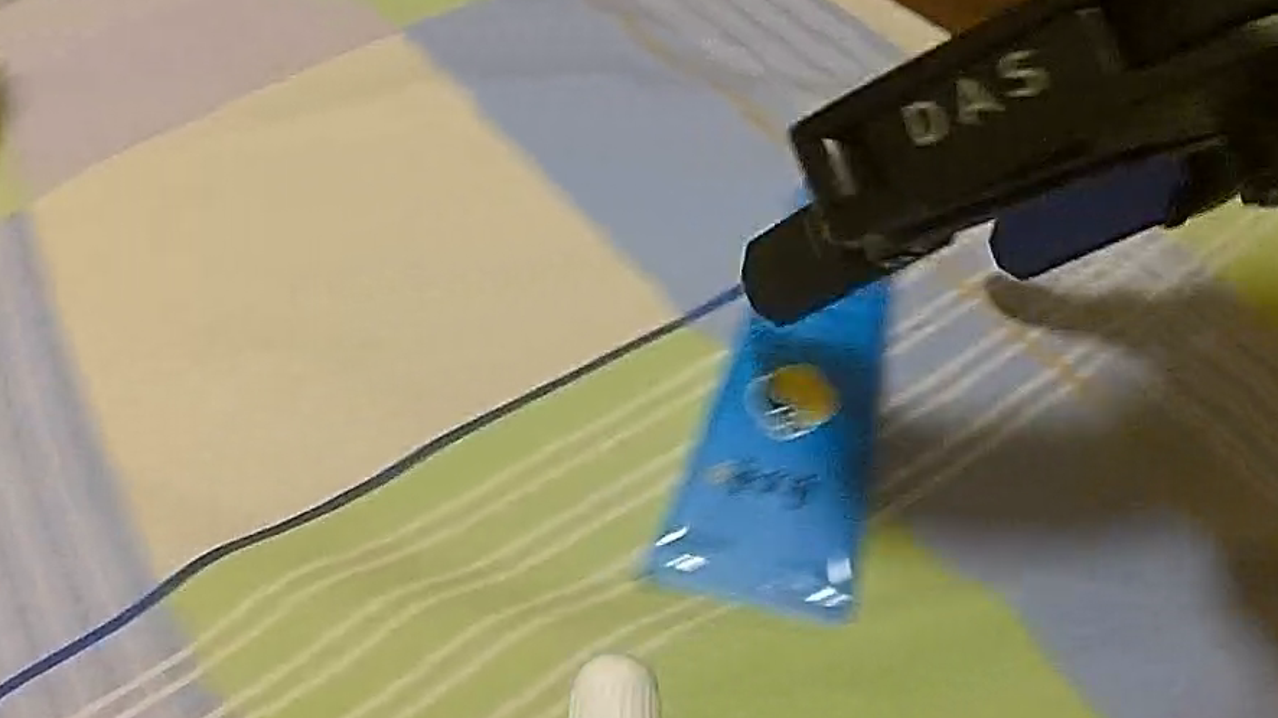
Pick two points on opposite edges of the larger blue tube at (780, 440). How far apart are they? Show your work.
Real size ≈ 3.9 cm
Opposite edges: (700, 429), (873, 454)
Size in pixels = √((873 − 700)² + (454 − 429)²) = 175 px
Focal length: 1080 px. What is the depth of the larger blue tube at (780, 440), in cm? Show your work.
Distance = focal length × real size / size in pixels = 1080 × 3.9 / 175 = 24.1 cm
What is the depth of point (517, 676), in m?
0.215
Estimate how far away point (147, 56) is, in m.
0.352
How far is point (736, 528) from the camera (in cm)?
22.9
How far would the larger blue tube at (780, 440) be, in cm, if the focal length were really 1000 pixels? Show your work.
Distance = focal length × real size / size in pixels = 1000 × 3.9 / 175 = 22.3 cm
